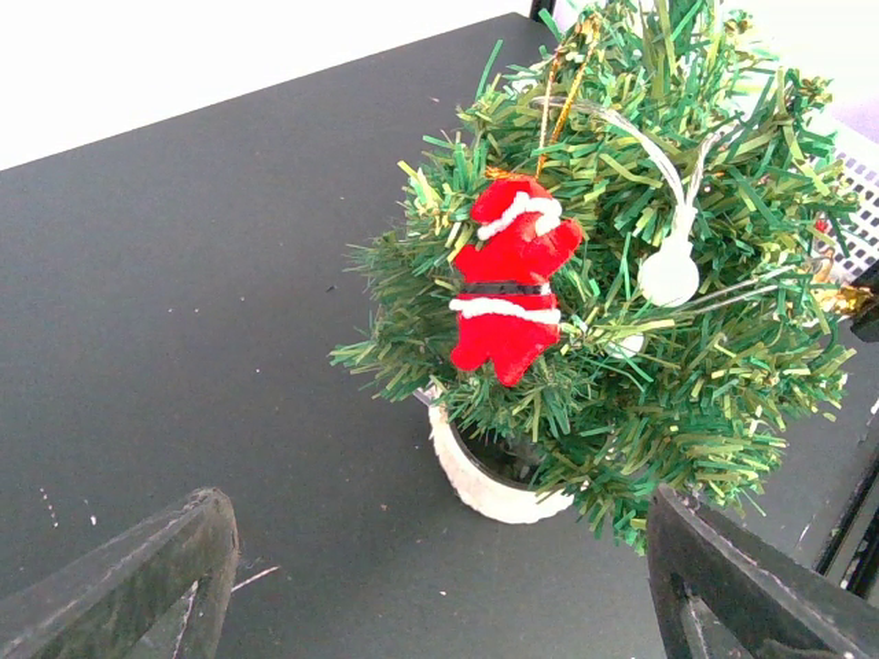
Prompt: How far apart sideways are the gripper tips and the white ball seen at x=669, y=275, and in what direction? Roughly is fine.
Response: 2 inches to the right.

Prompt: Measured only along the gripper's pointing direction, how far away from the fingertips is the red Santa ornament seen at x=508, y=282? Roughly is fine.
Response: 3 inches.

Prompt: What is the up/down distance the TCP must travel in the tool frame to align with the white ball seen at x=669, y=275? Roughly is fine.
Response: 1 inch up.

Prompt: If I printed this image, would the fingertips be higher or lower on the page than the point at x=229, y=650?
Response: The fingertips are higher in the image.

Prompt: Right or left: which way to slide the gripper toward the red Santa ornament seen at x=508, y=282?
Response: Right.

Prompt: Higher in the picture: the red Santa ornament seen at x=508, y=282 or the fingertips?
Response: The red Santa ornament seen at x=508, y=282 is higher in the picture.

